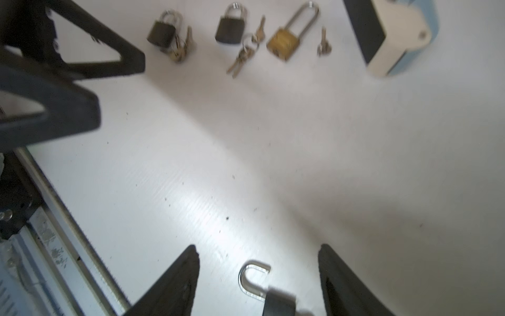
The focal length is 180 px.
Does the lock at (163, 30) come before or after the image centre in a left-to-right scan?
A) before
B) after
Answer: A
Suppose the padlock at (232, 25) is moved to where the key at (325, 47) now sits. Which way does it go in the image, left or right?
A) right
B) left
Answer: A
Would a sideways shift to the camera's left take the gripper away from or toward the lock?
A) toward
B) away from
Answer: A
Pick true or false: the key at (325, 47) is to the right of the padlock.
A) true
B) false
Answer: A
